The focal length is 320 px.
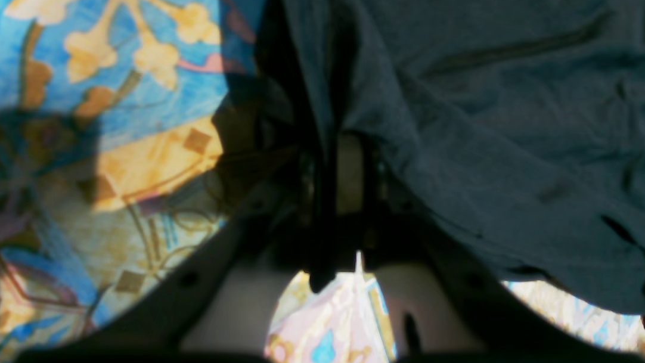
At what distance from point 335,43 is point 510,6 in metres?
0.118

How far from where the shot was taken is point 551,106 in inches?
7.57

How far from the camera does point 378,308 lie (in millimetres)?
164

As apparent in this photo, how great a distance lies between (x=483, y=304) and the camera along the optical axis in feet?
0.192

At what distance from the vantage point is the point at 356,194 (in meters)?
0.097

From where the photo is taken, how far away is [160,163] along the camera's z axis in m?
0.111

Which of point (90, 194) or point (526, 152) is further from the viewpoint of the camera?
point (526, 152)

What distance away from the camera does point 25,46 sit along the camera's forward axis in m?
0.092

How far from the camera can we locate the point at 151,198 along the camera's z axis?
0.367ft

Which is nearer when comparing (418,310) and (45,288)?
(418,310)

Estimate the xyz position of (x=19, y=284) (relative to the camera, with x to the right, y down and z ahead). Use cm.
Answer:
(-8.9, 3.1, 10.0)

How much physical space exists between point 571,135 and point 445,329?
205 millimetres

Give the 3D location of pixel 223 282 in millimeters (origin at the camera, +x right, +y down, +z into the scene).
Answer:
(-19, 20, 65)

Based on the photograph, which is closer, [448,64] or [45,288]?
[45,288]

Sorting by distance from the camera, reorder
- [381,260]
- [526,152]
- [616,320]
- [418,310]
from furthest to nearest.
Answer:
[616,320], [526,152], [381,260], [418,310]

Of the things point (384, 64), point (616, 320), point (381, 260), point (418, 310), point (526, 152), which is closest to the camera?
point (418, 310)

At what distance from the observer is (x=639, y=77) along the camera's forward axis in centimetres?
23.0

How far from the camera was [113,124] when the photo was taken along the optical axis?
0.104 metres

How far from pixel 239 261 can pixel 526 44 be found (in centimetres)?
19.7

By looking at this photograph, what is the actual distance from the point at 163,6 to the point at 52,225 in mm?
75

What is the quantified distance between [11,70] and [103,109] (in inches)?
0.89

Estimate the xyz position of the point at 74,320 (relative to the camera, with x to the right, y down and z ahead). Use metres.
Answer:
(-0.079, 0.044, 0.107)

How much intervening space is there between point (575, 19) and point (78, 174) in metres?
0.272
